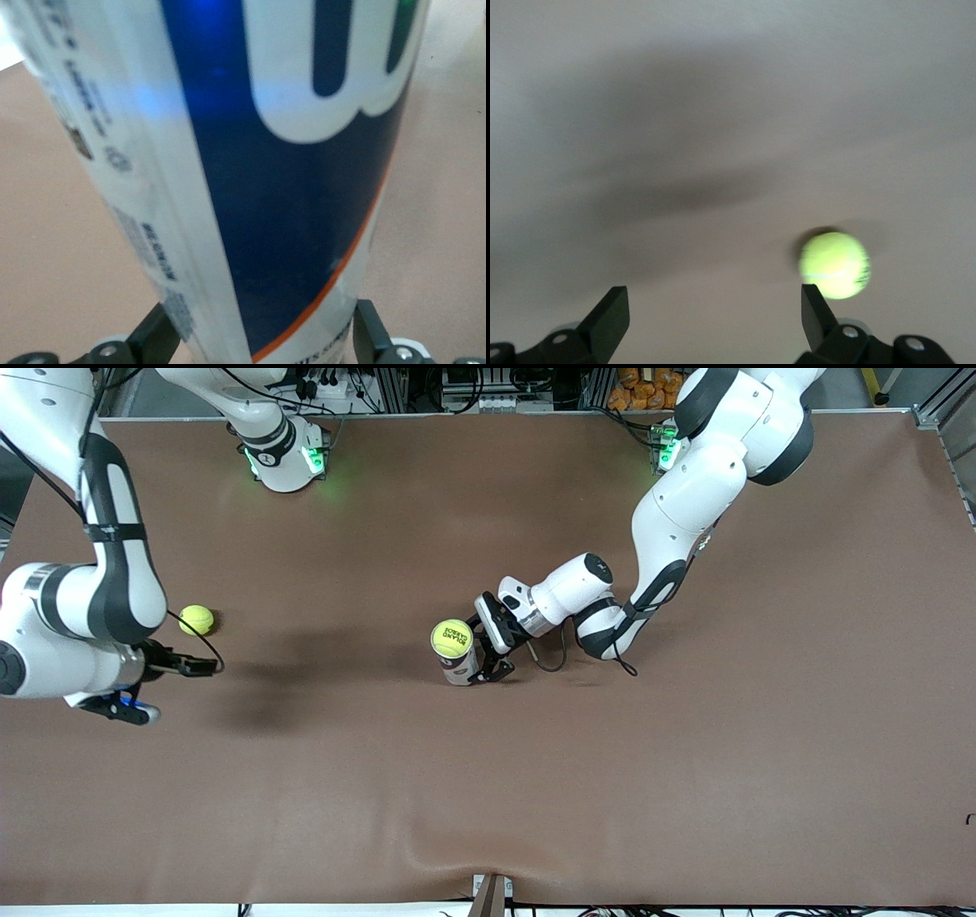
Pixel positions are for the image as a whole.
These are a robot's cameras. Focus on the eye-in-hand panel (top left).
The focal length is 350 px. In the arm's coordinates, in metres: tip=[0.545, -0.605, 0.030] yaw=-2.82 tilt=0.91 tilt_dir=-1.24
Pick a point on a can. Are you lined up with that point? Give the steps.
Can: pixel (269, 200)
Where the gripper would land if it went straight down: (271, 350)
Error right in the image ≈ 0.010 m
Error up in the image ≈ -0.034 m, after correcting for the viewing angle (in raw pixels, the point is above the landing spot)
Image right, in the arm's axes = (cos(yaw), sin(yaw)) = (cos(-2.82), sin(-2.82)) = (-0.949, -0.316)
Image up, in the arm's axes = (-sin(yaw), cos(yaw)) = (0.316, -0.949)
Move = error right × image right + error up × image up = 0.010 × (-0.949, -0.316) + (-0.034) × (0.316, -0.949) = (-0.020, 0.029) m
Target = tip + move = (0.545, -0.605) + (-0.020, 0.029) = (0.525, -0.576) m
Length of the move = √((-0.020)² + 0.029²) = 0.035 m
Lined up (within 0.02 m)? 0.035 ≥ 0.02, so no
